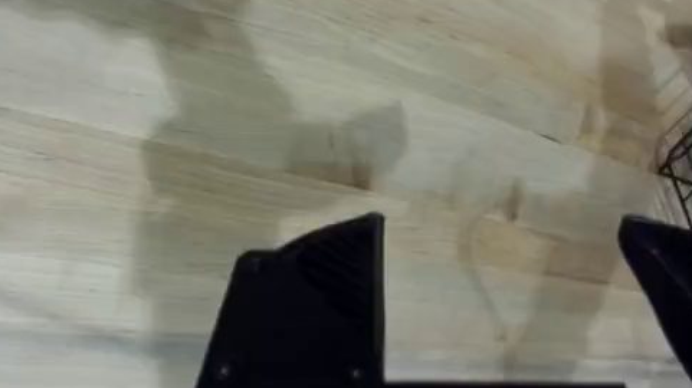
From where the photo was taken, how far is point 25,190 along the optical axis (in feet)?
1.143

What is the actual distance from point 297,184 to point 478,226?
18.4cm

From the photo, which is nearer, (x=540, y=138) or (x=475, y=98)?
(x=475, y=98)

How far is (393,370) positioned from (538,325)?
0.175m

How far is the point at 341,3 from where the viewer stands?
0.398 m

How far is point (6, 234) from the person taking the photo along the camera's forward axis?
350mm

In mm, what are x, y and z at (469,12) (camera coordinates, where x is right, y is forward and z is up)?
(105, 440, 154)

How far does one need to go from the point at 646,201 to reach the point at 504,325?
0.223 meters

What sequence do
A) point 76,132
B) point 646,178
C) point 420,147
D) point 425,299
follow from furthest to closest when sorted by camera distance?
point 646,178 > point 425,299 > point 420,147 > point 76,132

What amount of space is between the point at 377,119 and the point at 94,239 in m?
0.225

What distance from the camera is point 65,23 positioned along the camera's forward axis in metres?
0.337

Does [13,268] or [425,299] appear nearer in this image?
[13,268]

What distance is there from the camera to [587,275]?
56.1 centimetres

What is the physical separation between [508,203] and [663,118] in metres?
0.223

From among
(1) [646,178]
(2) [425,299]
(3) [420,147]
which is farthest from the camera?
(1) [646,178]

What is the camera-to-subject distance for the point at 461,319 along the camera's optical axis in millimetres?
507

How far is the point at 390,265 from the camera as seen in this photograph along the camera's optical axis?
1.512 ft

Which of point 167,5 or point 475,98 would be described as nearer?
point 167,5

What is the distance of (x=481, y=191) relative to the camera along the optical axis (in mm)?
483

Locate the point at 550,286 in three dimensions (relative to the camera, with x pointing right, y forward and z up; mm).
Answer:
(218, 544, -99)

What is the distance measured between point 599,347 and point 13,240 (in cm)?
58.5

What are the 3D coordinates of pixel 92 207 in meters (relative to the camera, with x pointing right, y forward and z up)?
(-0.169, 0.365, -0.009)

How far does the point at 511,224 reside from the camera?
505 mm
